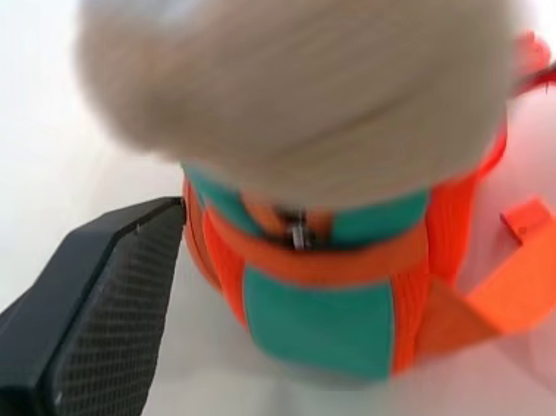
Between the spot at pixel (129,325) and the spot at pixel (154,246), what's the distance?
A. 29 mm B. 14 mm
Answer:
B
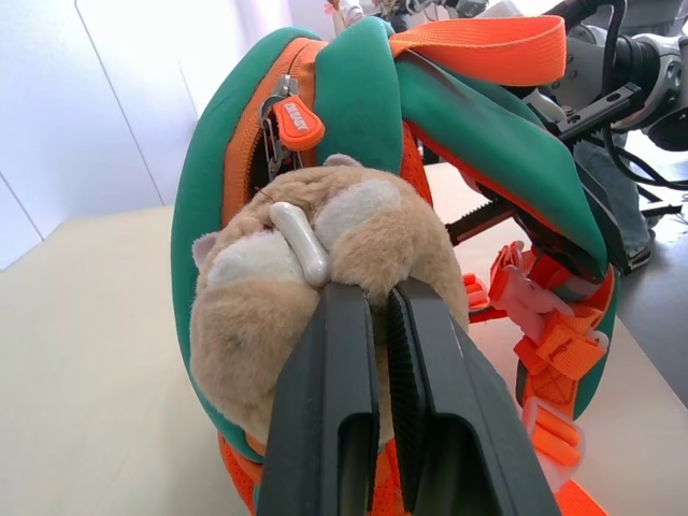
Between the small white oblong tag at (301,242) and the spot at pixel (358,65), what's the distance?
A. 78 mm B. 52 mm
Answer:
A
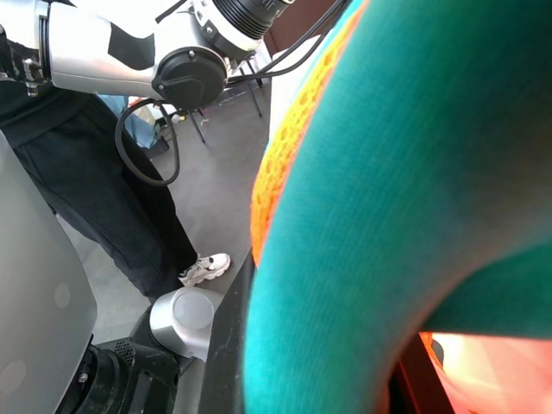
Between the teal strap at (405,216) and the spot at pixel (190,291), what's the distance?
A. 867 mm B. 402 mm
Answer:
B
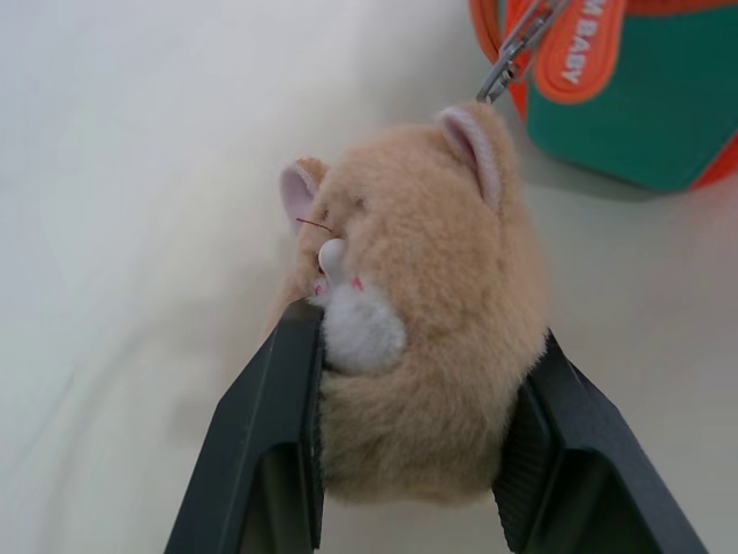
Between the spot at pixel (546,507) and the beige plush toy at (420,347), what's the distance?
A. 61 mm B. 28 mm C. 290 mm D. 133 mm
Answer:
B
